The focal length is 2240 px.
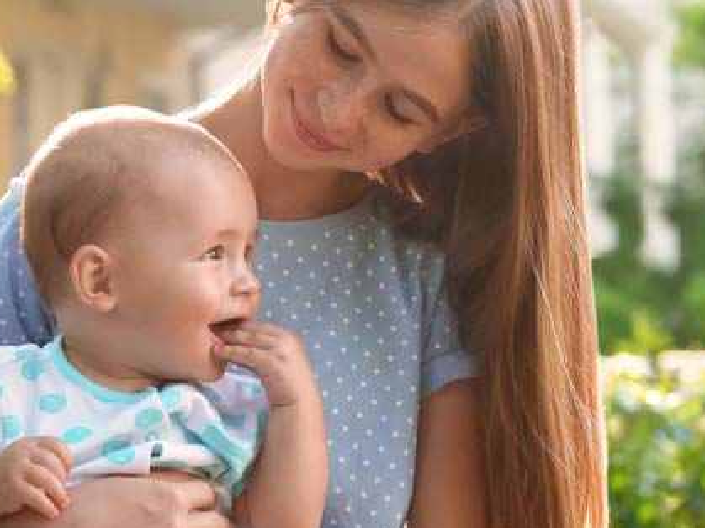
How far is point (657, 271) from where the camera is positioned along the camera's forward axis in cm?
1165

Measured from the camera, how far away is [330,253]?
2705 mm

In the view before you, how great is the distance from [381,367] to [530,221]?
259mm

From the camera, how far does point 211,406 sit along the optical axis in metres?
2.38

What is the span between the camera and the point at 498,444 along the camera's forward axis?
2662 millimetres

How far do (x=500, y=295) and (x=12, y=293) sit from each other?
1.85 feet

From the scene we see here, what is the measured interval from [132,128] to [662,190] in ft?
44.0

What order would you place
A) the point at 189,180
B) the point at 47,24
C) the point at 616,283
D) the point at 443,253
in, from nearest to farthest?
the point at 189,180, the point at 443,253, the point at 616,283, the point at 47,24

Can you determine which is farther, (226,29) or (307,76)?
(226,29)

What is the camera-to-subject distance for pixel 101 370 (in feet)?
7.80

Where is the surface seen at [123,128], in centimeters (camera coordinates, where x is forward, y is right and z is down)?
(236, -24, -14)

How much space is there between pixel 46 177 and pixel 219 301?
0.23 metres

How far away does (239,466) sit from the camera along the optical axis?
236 cm

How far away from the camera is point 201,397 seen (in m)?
2.36

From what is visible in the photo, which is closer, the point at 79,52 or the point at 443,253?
the point at 443,253

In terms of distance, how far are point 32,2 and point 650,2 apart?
4.86 meters

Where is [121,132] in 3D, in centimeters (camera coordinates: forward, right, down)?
(235, -24, -14)

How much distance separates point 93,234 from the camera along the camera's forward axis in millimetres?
2337

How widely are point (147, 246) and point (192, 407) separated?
7.2 inches

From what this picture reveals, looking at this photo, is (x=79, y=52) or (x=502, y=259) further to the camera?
(x=79, y=52)

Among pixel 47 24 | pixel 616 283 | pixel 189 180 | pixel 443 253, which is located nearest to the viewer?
pixel 189 180

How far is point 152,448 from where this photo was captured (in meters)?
2.33

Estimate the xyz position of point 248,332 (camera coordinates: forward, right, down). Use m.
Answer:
(2.37, -0.11, 0.07)
